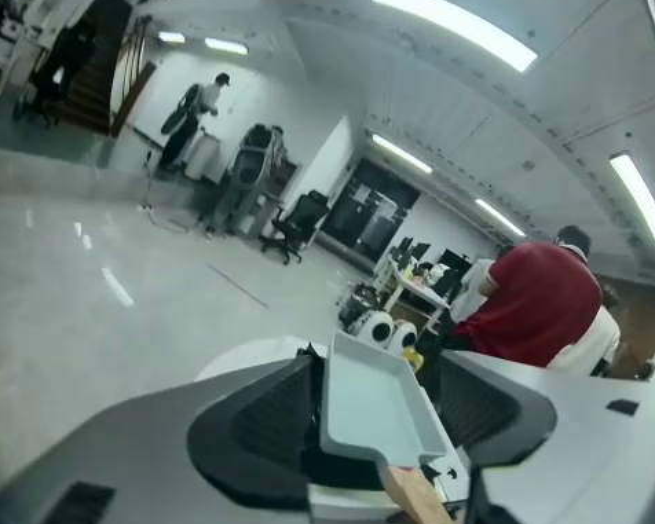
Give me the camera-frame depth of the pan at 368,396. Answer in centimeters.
Roughly 28.3 centimeters.
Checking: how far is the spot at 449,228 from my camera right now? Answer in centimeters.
Roughly 416.9 centimeters.
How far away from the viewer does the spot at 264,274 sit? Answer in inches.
Roughly 88.7 inches.
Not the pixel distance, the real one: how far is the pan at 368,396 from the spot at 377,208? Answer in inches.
Roughly 180.6 inches.
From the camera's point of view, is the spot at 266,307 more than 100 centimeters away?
Yes.
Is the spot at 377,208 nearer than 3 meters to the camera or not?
No.
